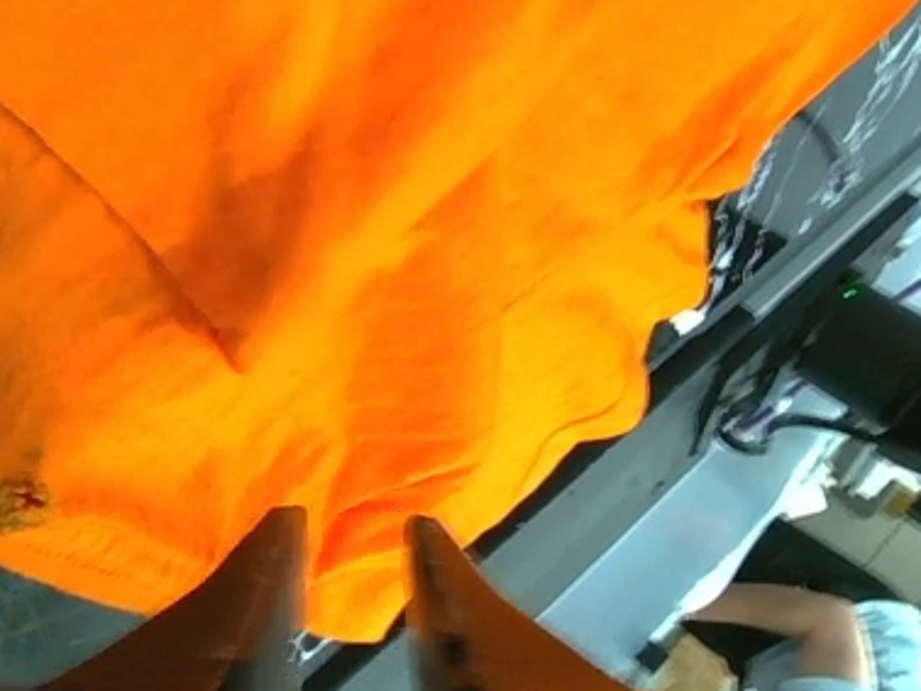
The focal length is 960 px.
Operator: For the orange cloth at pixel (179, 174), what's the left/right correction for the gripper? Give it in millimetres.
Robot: Left 27 millimetres.
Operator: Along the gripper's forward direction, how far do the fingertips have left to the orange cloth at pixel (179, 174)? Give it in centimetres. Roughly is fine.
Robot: Approximately 4 centimetres.
